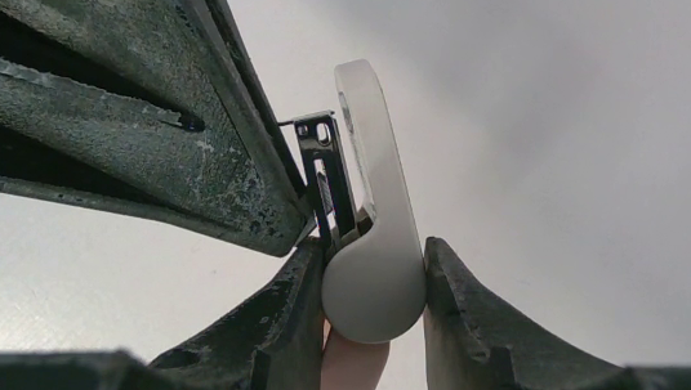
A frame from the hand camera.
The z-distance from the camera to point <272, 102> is 27.7 cm.
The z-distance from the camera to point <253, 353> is 7.7 cm.
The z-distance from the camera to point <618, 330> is 27.3 cm.
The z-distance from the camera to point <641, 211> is 27.7 cm.
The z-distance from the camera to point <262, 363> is 7.1 cm.
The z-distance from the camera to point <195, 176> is 11.8 cm.
